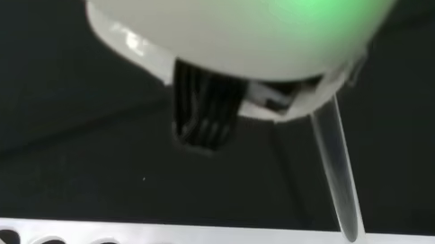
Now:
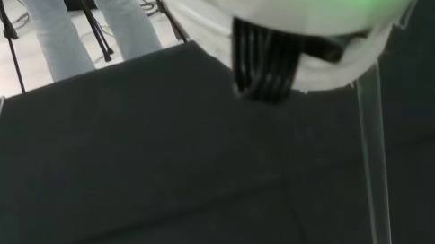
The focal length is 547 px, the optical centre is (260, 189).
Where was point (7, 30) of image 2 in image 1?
out of view
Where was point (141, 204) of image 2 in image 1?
[86, 105]
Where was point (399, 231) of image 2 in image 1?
[392, 128]
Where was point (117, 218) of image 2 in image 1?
[57, 121]
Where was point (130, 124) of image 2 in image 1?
[77, 12]
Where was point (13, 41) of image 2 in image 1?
out of view
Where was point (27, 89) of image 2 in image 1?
out of view
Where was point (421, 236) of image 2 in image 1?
[419, 133]
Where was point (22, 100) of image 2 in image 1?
out of view
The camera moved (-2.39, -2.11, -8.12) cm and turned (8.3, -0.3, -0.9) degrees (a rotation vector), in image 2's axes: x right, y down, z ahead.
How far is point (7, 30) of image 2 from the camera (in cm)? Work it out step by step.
Match in image 1: out of view, so can't triangulate
Depth by eye ≈ 282.1 cm
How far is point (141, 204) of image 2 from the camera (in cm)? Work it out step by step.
Match in image 1: (86, 105)
Lens distortion: small
Without the rotation = (86, 105) rotated by (-8.3, 0.3, 0.9) degrees = (92, 182)
Parallax in x = 92 − 141 = -49 px
Pixels from centre = 92 − 260 = -168 px
Depth = (focal length × move right − pixels from centre × move ahead) ÷ parallax = (547 × (-2.39) − (-168) × (-8.12)) ÷ (-49) = (-1307.33 − 1364.16) ÷ (-49) = -2671.49 ÷ (-49) = 54.5 cm
